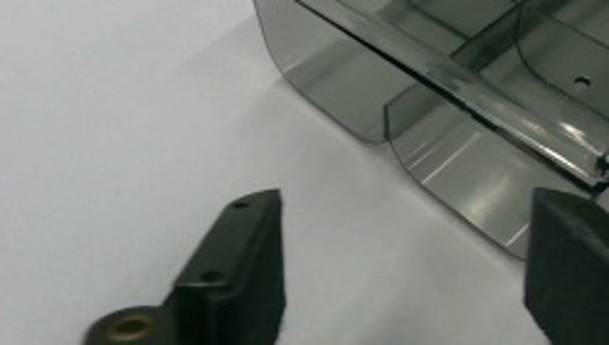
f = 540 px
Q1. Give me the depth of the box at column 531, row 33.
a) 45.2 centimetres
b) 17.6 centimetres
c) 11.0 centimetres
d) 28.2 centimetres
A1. b) 17.6 centimetres

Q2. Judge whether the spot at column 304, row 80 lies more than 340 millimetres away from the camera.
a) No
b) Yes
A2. a) No

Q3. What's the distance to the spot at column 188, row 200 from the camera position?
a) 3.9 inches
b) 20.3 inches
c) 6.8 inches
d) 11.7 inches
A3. c) 6.8 inches

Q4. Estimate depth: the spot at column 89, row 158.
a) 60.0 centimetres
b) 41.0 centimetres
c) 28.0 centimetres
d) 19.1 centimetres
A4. d) 19.1 centimetres

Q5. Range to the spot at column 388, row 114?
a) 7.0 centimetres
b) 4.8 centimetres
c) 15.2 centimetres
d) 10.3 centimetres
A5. c) 15.2 centimetres

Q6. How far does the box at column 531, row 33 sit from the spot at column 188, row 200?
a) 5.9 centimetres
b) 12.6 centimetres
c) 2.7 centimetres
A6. b) 12.6 centimetres

